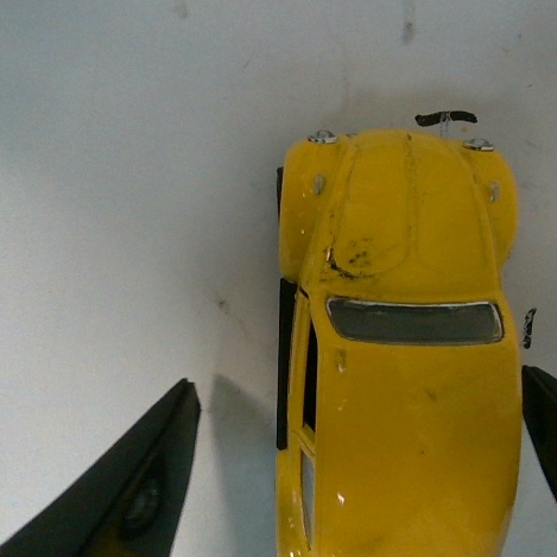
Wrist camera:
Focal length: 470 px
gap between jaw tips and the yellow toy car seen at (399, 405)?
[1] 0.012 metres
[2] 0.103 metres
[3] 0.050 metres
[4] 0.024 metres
4
